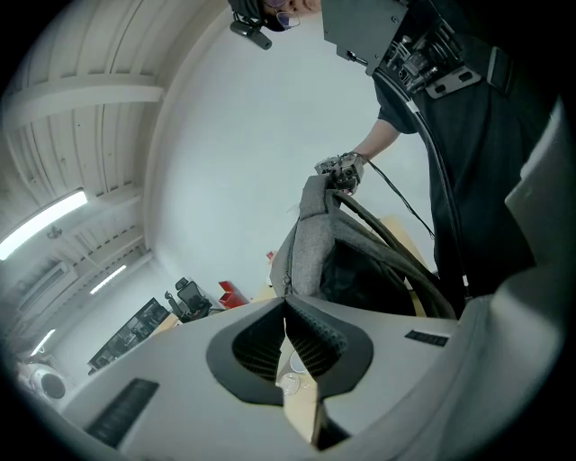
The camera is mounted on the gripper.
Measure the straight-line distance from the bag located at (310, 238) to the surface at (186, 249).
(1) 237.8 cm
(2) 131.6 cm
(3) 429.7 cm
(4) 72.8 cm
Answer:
1
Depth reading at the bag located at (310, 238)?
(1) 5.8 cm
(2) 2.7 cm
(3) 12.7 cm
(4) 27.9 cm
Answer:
3
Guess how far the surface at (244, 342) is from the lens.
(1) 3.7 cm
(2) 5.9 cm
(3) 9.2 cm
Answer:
2
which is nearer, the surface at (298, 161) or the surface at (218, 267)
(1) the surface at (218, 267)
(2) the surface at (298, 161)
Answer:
2
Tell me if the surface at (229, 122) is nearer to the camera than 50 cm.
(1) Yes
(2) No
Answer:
2
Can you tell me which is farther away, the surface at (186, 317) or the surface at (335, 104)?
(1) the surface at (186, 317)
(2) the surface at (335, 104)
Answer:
1
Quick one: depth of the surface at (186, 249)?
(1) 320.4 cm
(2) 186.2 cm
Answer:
2
